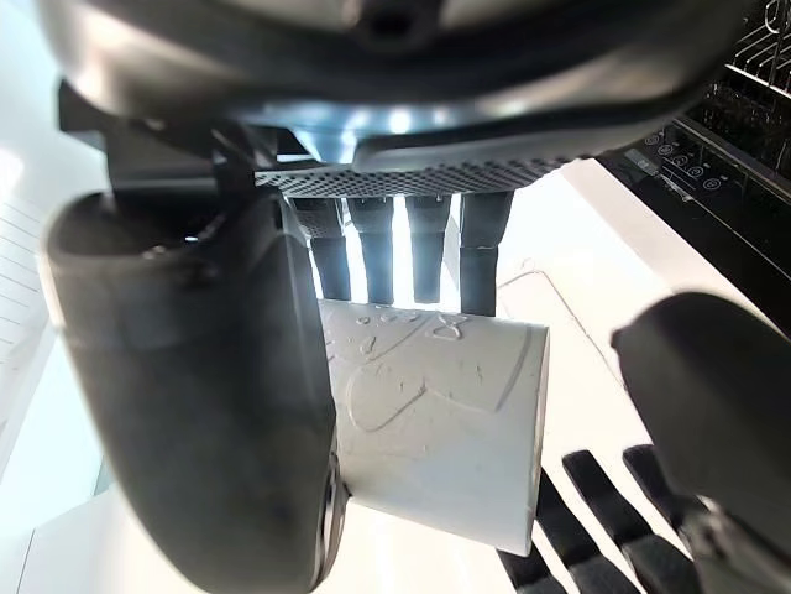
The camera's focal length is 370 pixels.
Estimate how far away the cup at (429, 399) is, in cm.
10.2
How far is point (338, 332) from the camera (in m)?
0.117
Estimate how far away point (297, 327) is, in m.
0.060
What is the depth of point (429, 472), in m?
0.093
